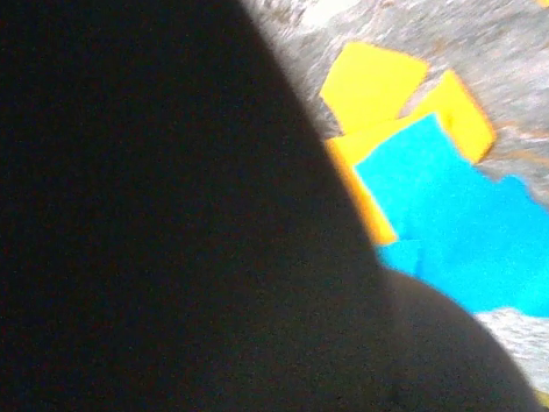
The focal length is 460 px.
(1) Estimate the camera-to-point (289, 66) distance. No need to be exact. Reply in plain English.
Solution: Depth: 257 millimetres.
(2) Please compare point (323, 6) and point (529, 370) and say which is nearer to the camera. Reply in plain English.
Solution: That's point (529, 370).
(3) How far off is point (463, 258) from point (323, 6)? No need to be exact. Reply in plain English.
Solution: Estimated: 153 millimetres.
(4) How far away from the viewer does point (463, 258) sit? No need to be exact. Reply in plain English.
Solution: About 169 millimetres from the camera.
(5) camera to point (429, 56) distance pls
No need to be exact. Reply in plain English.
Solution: 189 millimetres.
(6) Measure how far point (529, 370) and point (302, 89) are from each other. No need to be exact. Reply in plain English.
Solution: ~170 millimetres
